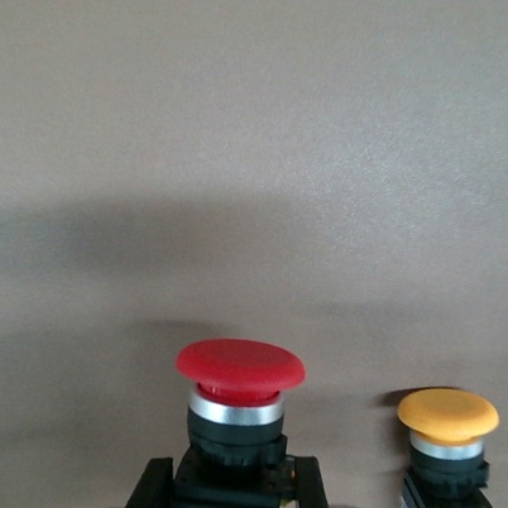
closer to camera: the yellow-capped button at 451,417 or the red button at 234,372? I'd say the red button.
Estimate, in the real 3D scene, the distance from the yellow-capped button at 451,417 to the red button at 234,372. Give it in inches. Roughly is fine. About 4 inches, straight-line.
